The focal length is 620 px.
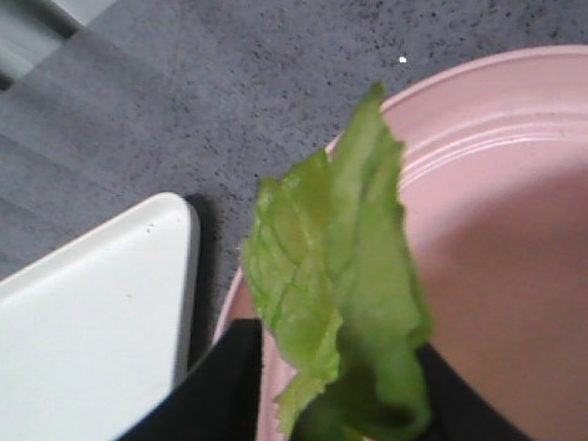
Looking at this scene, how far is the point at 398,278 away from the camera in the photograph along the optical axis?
0.097 m

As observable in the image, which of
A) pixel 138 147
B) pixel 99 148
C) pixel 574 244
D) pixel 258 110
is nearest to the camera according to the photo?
pixel 574 244

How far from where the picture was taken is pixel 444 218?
210 mm

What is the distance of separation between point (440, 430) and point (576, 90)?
0.459 ft

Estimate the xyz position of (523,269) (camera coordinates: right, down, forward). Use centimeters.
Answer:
(7.0, 1.5, 18.6)

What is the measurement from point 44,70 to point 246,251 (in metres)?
0.552

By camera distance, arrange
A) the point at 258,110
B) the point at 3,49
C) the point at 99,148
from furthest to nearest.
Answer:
the point at 3,49
the point at 99,148
the point at 258,110

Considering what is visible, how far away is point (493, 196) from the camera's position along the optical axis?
20.0 cm

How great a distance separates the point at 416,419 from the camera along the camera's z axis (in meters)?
0.085

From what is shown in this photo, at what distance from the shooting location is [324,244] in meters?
0.115

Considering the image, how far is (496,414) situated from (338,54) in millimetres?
252

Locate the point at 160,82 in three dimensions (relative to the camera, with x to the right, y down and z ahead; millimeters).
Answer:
(-93, -96, 434)

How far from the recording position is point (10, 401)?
0.366 m

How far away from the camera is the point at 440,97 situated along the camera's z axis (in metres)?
0.214

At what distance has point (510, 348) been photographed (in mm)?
179

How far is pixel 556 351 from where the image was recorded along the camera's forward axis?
0.170 metres

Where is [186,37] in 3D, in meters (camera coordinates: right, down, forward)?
(-0.076, -0.129, 0.440)

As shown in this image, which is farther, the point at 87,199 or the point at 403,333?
the point at 87,199

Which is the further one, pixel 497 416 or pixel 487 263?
pixel 487 263

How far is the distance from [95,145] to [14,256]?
10.1 cm

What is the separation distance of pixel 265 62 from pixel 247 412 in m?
0.281

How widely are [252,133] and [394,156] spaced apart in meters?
0.236

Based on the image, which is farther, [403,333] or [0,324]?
[0,324]
